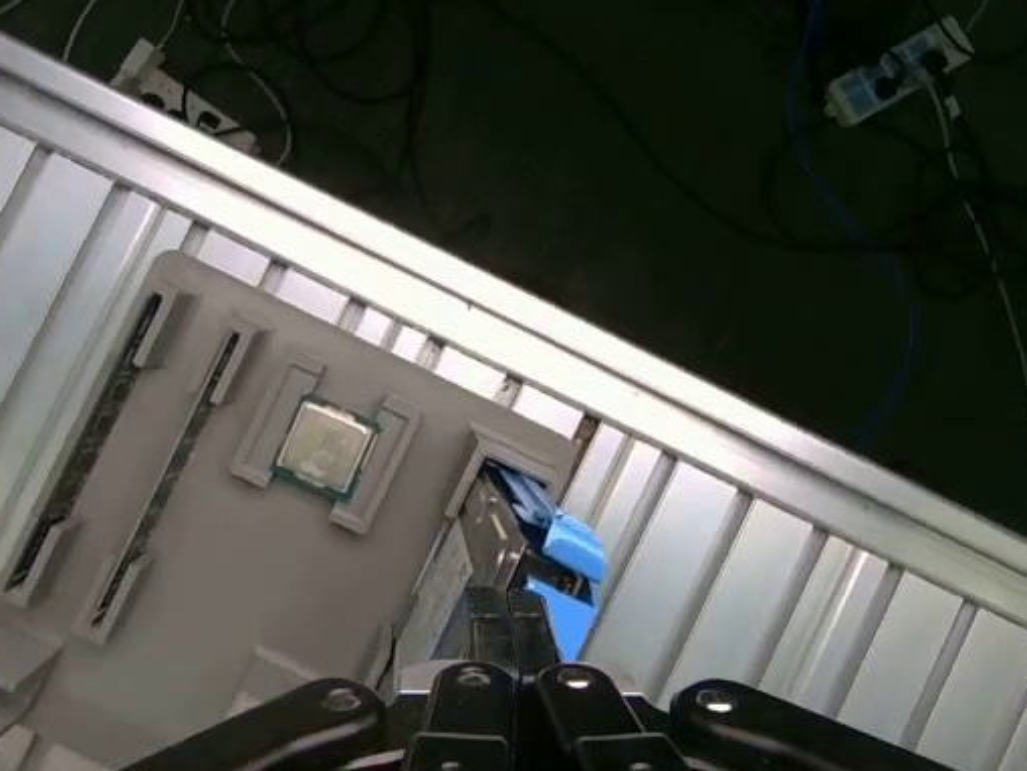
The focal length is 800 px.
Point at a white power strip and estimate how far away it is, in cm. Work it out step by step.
Location: (894, 71)
Endpoints: (828, 114), (965, 36)
Size in pixels = sqrt((965 - 828)**2 + (114 - 36)**2) = 158 px
Physical size ~ 24.5 cm
Distance from the camera = focal length * physical size / size in pixels = 800 * 24.5 / 158 = 124.1 cm
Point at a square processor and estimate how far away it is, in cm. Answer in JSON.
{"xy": [321, 447], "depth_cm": 34.2}
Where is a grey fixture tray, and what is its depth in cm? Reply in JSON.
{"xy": [196, 628], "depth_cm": 35.2}
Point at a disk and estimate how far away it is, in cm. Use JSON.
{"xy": [565, 549], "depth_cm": 20.0}
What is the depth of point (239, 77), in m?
1.197
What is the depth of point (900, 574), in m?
0.371
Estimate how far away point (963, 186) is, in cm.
122.5
